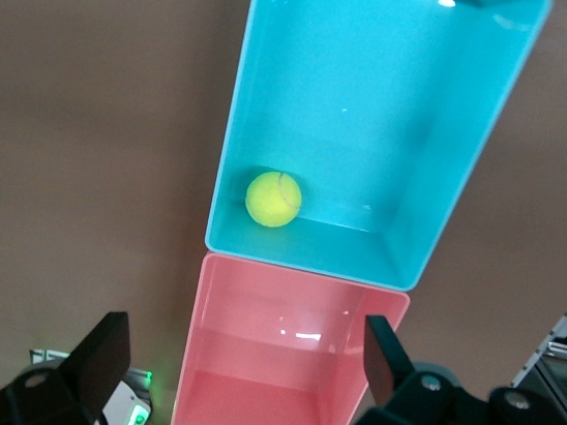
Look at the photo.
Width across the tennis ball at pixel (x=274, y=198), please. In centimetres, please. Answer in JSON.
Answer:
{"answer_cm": 6.4}
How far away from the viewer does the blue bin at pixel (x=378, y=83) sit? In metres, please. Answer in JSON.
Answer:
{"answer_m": 0.441}
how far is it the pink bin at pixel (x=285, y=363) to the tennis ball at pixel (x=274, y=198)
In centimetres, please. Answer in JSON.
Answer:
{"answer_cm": 32.9}
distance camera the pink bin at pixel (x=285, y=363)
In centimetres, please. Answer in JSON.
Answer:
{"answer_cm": 63.3}
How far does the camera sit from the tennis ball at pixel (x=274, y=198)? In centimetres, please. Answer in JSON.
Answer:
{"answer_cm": 44.8}
